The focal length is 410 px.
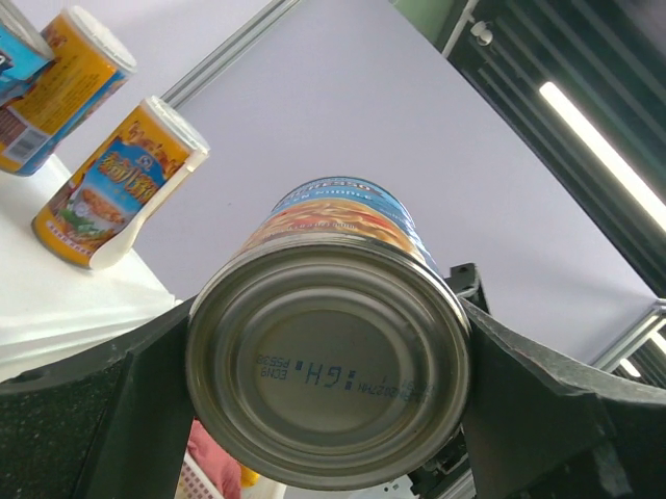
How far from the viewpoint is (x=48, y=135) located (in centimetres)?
34.6

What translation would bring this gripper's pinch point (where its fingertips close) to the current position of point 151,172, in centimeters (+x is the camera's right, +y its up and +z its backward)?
(-14.2, 8.4, -16.9)

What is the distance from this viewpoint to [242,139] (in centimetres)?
88.1

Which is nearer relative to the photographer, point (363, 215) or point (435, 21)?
point (363, 215)

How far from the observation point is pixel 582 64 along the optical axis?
2029mm

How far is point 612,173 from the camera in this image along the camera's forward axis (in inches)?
90.52

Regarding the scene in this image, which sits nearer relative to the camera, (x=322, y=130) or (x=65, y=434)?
(x=65, y=434)

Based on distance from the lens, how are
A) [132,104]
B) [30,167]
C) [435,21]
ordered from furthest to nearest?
[435,21] → [132,104] → [30,167]

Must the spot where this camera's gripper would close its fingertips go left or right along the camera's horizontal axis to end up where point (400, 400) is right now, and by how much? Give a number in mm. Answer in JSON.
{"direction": "right", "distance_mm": 21}

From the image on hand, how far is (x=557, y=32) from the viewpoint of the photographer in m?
2.036

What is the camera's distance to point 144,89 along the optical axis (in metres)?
0.795

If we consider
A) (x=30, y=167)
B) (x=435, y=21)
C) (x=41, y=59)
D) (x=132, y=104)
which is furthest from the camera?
(x=435, y=21)

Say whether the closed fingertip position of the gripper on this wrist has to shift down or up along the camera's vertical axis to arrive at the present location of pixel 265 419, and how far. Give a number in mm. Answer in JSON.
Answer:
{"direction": "down", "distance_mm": 28}

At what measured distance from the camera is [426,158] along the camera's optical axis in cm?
86.9

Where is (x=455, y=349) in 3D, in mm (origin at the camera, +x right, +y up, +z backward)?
(32, -25, -107)

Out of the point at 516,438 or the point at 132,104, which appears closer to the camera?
the point at 516,438

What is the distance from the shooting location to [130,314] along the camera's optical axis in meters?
0.324

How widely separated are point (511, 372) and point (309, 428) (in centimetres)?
5.7

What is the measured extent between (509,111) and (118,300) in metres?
2.809

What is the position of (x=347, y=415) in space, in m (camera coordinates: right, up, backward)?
(0.003, -0.045, -0.113)

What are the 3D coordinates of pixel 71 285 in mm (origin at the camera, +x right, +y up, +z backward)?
(-197, -23, -298)

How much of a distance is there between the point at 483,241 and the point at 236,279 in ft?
2.743

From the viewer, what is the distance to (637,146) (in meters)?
2.098

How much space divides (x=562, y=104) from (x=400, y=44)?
5.847 ft

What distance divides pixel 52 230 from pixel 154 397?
0.289 metres

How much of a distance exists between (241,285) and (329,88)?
85.1 centimetres

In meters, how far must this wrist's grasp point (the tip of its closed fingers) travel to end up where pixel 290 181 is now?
0.759
